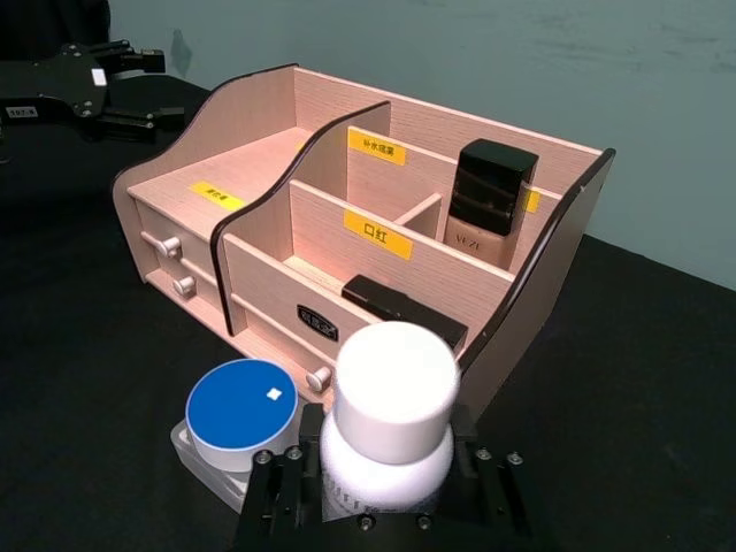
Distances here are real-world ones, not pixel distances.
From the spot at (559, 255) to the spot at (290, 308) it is 16.0 centimeters.
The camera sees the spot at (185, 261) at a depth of 32.2 centimeters.
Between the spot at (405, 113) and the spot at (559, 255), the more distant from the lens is the spot at (405, 113).
